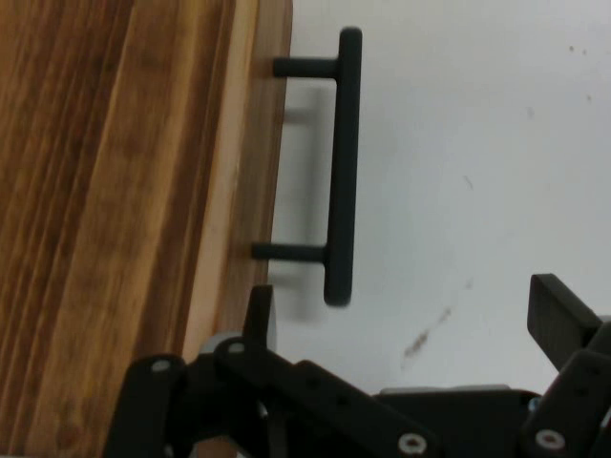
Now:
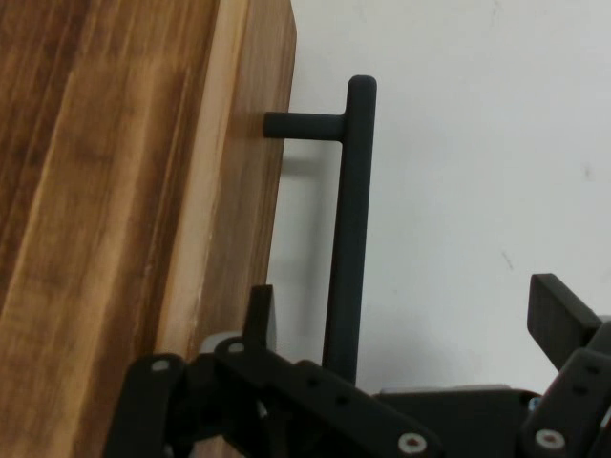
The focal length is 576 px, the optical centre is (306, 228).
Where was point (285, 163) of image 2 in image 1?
[287, 112]
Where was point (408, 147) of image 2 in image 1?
[386, 99]
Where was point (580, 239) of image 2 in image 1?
[523, 163]
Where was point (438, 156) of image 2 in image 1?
[410, 105]
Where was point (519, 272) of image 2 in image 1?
[476, 188]
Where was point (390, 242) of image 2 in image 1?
[374, 170]
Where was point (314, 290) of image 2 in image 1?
[313, 208]
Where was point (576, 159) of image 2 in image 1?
[518, 105]
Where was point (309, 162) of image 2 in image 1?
[306, 112]
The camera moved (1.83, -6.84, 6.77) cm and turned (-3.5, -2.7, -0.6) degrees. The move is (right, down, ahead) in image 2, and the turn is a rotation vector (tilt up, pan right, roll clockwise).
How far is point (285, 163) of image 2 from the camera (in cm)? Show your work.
Match in image 1: (287, 112)
Lens distortion: small
Without the rotation = (287, 112) rotated by (3.5, 2.7, 0.6) degrees = (315, 75)
Disparity in y = 75 - 163 = -88 px
Pixels from centre = 75 - 228 = -153 px
Depth = (focal length × move down - pixels from centre × move ahead) / disparity = (576 × (-6.84) - (-153) × 6.77) / (-88) = (-3939.84 - (-1035.81)) / (-88) = -2904.03 / (-88) = 33.0 cm
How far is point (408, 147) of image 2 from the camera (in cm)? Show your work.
Match in image 1: (386, 99)
Lens distortion: small
Without the rotation = (386, 99) rotated by (3.5, 2.7, 0.6) degrees = (417, 61)
Disparity in y = 61 - 147 = -86 px
Pixels from centre = 61 - 228 = -167 px
Depth = (focal length × move down - pixels from centre × move ahead) / disparity = (576 × (-6.84) - (-167) × 6.77) / (-86) = (-3939.84 - (-1130.59)) / (-86) = -2809.25 / (-86) = 32.7 cm
